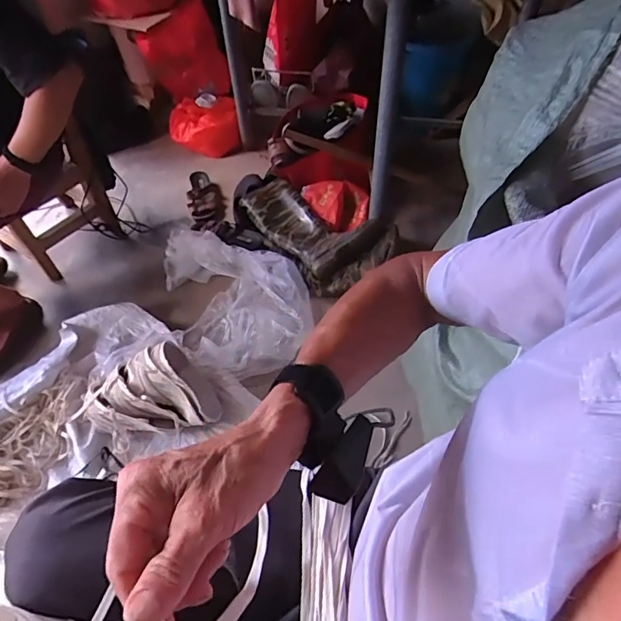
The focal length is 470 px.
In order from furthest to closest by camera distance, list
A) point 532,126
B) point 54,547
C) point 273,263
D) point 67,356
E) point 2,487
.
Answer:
1. point 273,263
2. point 67,356
3. point 2,487
4. point 532,126
5. point 54,547

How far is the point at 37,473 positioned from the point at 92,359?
28.8 cm

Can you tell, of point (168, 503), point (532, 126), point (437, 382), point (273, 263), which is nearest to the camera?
point (168, 503)

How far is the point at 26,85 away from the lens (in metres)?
0.888

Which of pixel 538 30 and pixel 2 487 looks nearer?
pixel 538 30

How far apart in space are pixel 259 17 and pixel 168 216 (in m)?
0.692

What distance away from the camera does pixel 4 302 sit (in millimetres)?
1209

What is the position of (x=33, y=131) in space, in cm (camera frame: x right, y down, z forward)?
(-55.3, -35.8, 93.4)

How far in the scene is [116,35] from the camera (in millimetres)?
1785

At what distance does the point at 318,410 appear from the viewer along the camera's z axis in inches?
12.74

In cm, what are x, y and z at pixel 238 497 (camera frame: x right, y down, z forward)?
(-4.0, 10.5, 26.2)

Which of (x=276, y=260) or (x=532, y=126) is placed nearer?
(x=532, y=126)

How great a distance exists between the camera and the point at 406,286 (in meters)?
0.409

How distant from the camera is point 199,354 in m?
1.154

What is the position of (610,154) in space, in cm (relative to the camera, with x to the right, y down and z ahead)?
(33.9, -17.6, 52.7)

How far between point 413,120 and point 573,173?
1.131 meters

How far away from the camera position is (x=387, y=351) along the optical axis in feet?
1.322

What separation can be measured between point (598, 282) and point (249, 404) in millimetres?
945

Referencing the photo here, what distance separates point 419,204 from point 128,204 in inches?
38.27

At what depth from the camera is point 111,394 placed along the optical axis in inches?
38.83

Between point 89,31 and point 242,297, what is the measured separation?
4.400 ft

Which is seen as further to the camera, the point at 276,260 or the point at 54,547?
the point at 276,260

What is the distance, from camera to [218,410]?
1.120 meters
